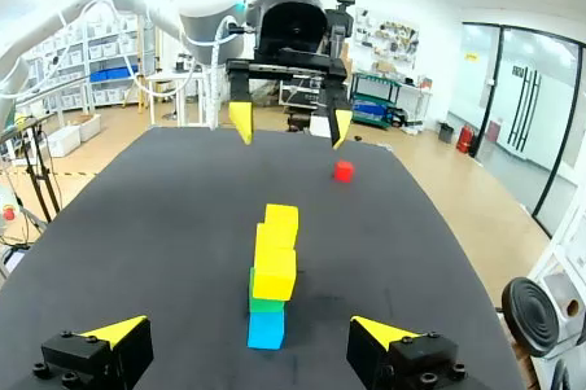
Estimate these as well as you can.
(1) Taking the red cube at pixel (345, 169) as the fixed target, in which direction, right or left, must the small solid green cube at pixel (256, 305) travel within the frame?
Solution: right
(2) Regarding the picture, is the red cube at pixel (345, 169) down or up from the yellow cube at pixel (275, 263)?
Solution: up
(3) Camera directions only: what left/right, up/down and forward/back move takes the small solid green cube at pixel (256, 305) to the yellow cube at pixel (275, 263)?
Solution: right 0.015m; up 0.041m; back 0.027m
